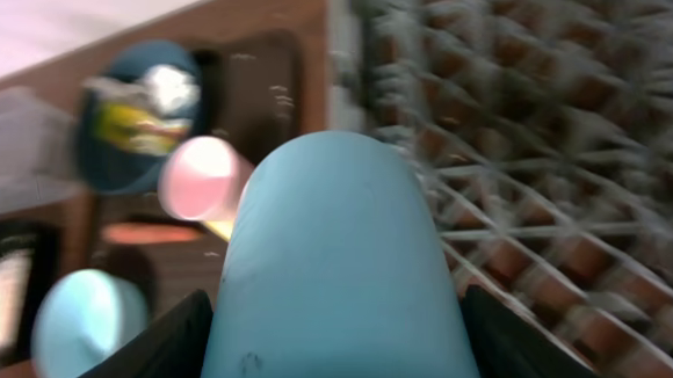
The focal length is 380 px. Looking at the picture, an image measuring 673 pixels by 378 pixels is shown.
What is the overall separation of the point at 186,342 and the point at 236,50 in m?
0.46

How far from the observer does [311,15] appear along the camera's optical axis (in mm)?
448

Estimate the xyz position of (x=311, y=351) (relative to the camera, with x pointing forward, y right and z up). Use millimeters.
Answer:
(66, -4, -28)

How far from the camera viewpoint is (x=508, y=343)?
0.245ft

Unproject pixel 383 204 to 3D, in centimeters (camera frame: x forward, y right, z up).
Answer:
(8.8, 1.1, -0.4)

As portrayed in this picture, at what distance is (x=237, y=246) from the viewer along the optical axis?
9.0cm

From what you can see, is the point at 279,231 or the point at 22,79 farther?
the point at 22,79

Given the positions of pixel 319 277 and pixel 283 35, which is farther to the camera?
pixel 283 35

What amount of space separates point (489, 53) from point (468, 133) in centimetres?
7.9

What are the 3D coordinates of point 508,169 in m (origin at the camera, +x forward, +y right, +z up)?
(0.310, 0.141, 0.016)

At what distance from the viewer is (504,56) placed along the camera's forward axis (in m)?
0.34

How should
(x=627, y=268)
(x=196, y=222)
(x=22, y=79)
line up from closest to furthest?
(x=627, y=268)
(x=196, y=222)
(x=22, y=79)

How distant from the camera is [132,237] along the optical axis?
42.6 centimetres

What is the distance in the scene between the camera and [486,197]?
12.23 inches

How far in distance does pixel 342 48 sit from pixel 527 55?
164mm

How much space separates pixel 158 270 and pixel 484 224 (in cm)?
35.3

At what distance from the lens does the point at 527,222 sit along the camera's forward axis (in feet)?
0.97

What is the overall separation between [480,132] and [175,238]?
13.06 inches

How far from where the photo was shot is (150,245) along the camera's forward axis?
0.44 metres

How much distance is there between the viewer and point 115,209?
47.8 centimetres

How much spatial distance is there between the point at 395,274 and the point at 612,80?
0.32 metres

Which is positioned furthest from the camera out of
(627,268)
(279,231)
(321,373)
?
(627,268)

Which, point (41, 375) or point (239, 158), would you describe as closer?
point (239, 158)
